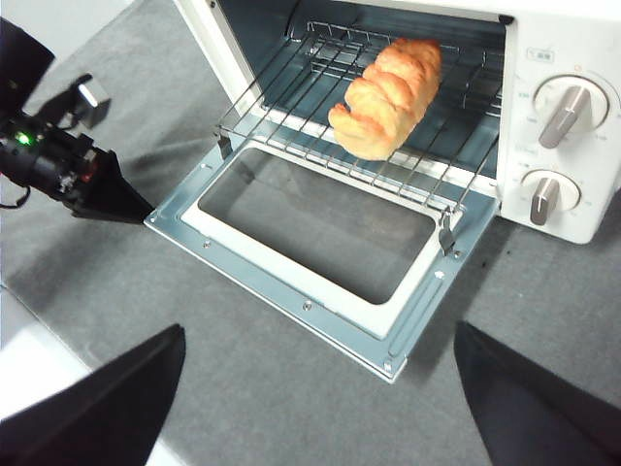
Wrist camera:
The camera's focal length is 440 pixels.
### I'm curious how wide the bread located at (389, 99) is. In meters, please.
~0.057 meters

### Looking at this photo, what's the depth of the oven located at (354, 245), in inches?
~15.9 inches

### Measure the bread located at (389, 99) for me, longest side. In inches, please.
~4.2 inches

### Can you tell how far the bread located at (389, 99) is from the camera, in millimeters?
~324 millimeters

